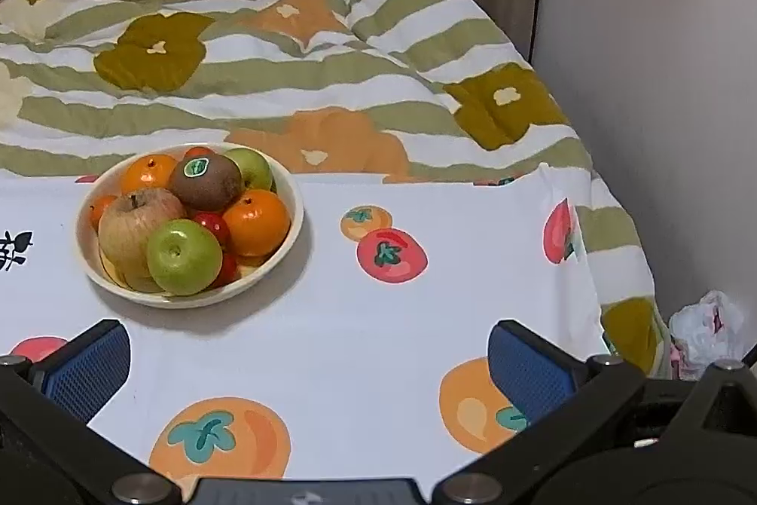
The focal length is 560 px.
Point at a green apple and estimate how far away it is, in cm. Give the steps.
Position in the image: (183, 256)
Opposite edges: (155, 230), (210, 286)
Apparent span = sqrt((210 - 155)^2 + (286 - 230)^2) = 78 px
Real span ≈ 5.4 cm
Depth = focal length * real span / apparent span = 560 * 5.4 / 78 = 38.8 cm
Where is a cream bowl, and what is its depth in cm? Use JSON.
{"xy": [292, 222], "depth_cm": 46.1}
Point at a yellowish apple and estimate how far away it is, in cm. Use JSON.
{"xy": [134, 222], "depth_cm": 40.6}
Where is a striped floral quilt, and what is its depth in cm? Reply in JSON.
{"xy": [183, 68], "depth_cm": 103.9}
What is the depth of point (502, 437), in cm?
33.7
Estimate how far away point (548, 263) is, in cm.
45.0
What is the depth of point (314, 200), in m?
0.526
